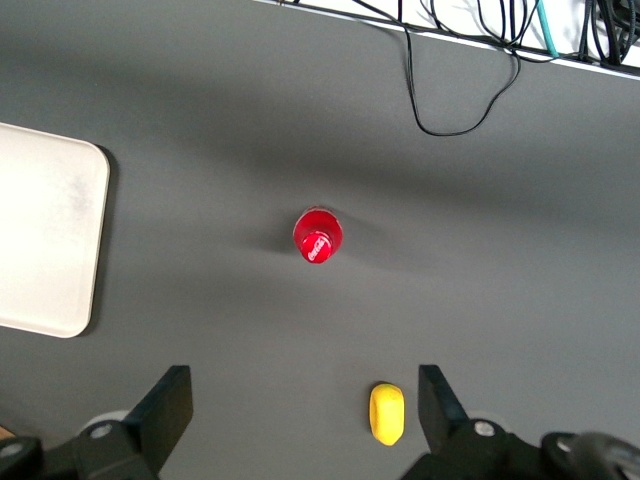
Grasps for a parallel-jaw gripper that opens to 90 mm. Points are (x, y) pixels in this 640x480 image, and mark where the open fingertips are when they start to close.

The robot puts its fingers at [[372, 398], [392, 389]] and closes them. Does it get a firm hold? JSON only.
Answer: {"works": false, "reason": "too_narrow"}

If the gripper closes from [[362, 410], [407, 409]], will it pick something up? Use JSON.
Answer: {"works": true}

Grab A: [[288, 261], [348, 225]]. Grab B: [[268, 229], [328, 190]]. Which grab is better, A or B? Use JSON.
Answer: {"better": "A", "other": "misses"}

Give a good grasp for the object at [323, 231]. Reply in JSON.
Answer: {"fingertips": [[283, 255], [348, 222]]}

